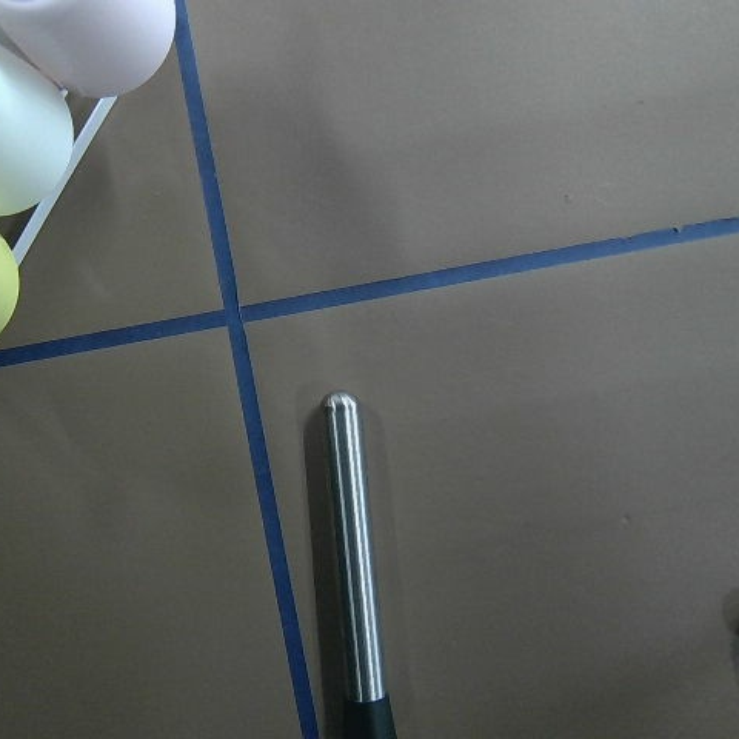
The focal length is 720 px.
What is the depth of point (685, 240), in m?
0.42
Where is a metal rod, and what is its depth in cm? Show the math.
Pixel: (348, 478)
Opposite edges: (341, 392), (367, 700)
Size in pixels = sqrt((367 - 341)**2 + (700 - 392)**2) = 309 px
Real size ~ 17.3 cm
Distance from the camera = focal length * real size / size in pixels = 720 * 17.3 / 309 = 40.3 cm
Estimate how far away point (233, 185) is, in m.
0.42
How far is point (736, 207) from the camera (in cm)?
42.0
